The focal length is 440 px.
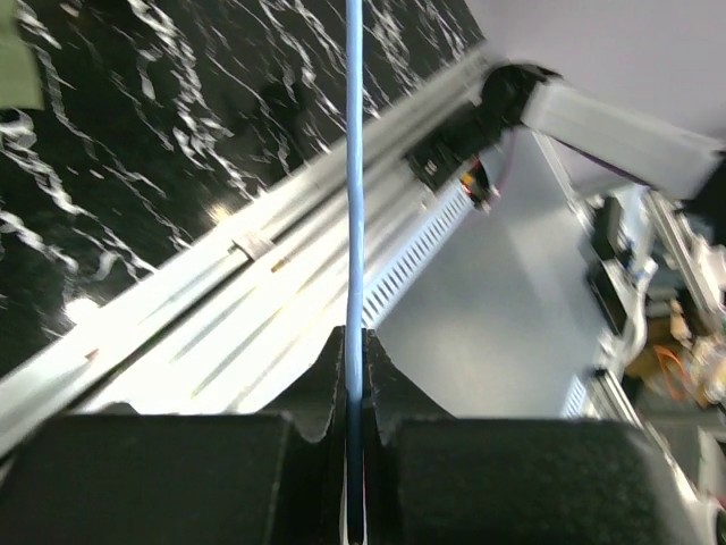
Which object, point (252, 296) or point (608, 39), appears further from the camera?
point (608, 39)

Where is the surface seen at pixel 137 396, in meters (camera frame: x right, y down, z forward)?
(-0.160, 0.085, 0.309)

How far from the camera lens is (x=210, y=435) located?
33 millimetres

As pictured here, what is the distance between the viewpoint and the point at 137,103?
0.354 meters

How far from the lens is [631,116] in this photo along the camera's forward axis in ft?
1.463

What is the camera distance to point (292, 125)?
45.1 centimetres

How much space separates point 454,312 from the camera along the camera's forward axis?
54.9 centimetres

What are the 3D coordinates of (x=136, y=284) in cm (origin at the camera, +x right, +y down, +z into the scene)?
(-16.9, 0.6, 32.5)

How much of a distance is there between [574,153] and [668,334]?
1752 mm

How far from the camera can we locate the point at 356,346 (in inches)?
4.50

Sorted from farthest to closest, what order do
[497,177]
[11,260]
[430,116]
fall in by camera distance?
[497,177], [430,116], [11,260]

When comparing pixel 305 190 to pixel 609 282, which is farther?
pixel 609 282

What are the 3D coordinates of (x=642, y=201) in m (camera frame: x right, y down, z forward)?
(0.714, -0.193, 1.125)

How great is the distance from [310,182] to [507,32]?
559 mm

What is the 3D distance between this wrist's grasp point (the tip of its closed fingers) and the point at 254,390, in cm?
24.4

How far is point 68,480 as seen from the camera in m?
0.030

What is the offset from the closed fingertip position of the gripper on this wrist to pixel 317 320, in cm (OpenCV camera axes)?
(-4.3, 2.2, 26.8)

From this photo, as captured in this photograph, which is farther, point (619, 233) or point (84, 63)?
point (619, 233)

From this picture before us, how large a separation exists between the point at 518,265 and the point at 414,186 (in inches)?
9.00

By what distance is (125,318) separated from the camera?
0.315 m

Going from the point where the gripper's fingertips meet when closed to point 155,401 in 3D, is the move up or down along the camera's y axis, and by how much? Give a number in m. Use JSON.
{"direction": "down", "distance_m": 0.070}

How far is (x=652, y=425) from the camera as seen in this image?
1.589 metres

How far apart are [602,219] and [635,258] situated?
0.191 m

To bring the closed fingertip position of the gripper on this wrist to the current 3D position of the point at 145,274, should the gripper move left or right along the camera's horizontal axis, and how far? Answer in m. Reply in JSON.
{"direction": "left", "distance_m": 0.163}

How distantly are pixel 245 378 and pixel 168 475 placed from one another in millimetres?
348

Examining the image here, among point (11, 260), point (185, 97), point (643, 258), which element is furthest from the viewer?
point (643, 258)

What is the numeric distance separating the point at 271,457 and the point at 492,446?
0.64 inches
